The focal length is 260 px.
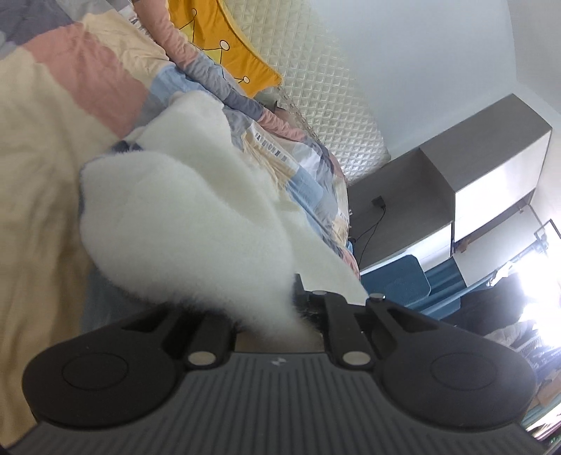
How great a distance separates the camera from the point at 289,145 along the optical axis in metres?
1.039

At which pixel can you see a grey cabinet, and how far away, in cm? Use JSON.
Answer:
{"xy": [456, 182], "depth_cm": 141.9}

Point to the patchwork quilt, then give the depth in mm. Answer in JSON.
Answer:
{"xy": [70, 105], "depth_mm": 232}

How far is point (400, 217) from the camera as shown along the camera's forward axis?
1944 mm

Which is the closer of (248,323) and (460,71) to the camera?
(248,323)

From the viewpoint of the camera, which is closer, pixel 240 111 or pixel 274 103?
pixel 240 111

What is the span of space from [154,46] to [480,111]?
2.197 meters

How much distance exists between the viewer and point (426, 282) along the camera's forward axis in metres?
1.655

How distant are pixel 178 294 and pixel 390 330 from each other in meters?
0.072

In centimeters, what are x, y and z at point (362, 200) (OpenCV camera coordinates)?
(64.3, -16.0, 201.7)

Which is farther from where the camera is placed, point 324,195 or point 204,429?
point 324,195

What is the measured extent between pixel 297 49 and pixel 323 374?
1332 mm

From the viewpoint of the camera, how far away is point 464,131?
151.6 cm

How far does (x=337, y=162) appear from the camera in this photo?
153.9cm

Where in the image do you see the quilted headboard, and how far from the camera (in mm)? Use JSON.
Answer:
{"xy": [316, 88], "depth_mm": 1242}

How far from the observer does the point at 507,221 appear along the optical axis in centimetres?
196.2

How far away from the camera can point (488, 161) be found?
1330 mm

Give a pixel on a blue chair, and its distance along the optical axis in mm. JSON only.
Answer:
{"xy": [396, 273], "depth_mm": 1790}

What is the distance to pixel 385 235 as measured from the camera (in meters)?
1.954

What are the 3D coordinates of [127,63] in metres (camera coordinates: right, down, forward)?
(-0.313, -0.319, 0.397)

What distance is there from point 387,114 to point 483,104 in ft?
3.280

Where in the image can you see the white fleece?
(182,217)

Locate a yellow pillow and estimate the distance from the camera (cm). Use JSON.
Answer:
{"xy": [224, 46], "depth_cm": 85.6}
